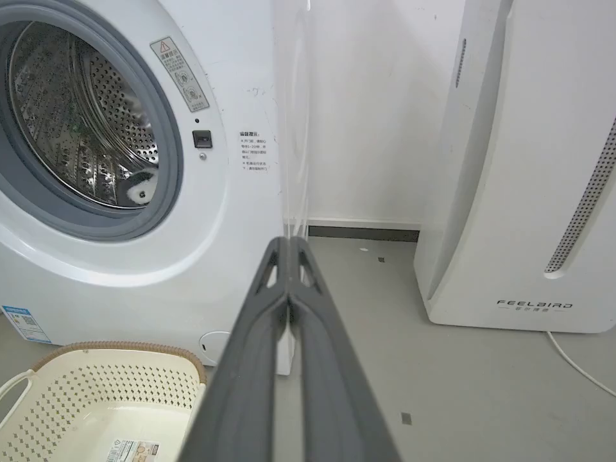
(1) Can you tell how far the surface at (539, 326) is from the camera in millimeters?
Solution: 701 mm
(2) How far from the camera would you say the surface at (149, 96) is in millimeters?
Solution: 351 mm
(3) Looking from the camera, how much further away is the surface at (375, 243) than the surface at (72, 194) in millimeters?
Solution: 484 mm
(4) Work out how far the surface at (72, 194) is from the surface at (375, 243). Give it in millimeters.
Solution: 805 mm
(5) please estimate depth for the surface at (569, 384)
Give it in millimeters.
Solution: 622 mm
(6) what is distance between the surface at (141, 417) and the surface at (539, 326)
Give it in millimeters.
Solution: 826 mm
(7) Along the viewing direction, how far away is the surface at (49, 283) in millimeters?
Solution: 527 mm
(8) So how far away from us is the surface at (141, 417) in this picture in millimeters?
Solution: 553 mm
